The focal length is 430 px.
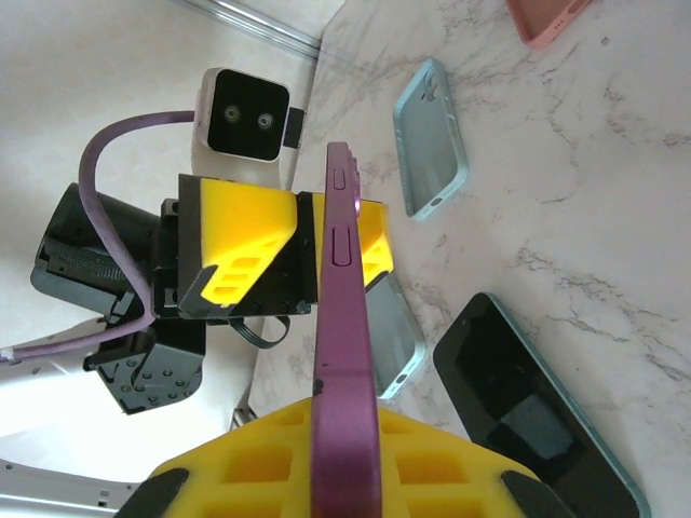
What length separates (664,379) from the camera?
0.184 metres

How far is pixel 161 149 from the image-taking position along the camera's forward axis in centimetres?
74.6

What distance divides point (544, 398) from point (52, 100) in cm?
79.8

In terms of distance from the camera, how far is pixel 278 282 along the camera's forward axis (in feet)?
0.739

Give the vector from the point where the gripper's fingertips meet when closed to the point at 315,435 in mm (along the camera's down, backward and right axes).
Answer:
(-13, 36, -5)

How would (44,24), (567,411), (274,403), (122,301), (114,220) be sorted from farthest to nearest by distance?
(44,24) > (274,403) > (122,301) > (114,220) > (567,411)

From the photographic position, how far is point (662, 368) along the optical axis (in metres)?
0.185

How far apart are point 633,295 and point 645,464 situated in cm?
7.5

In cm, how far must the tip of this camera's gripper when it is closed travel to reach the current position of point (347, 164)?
7.2

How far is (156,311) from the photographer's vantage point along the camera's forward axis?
0.671ft

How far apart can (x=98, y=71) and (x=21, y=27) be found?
0.112 meters

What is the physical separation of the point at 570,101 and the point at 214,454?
0.280m

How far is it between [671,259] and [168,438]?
0.801 meters

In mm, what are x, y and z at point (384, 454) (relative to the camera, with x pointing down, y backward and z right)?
(31, -68, 6)

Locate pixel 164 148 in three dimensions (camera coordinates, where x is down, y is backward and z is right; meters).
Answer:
(-0.202, -0.749, -0.320)

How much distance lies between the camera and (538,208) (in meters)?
0.264

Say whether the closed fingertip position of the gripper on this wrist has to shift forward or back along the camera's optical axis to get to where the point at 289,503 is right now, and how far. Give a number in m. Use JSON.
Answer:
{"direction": "back", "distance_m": 0.037}

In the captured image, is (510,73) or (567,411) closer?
(567,411)

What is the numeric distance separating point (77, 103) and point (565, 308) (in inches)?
30.47

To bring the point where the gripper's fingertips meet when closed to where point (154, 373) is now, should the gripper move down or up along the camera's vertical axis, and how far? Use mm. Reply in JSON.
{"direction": "down", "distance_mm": 40}

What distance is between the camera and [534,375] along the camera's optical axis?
23.2 centimetres

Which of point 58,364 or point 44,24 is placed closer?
point 58,364

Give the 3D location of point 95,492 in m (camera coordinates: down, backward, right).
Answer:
(0.223, -0.407, -0.241)

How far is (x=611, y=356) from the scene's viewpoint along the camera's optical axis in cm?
20.6

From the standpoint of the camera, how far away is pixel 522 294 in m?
0.262

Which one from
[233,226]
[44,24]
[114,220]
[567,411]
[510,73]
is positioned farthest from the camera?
[44,24]

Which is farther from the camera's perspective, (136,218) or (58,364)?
(58,364)
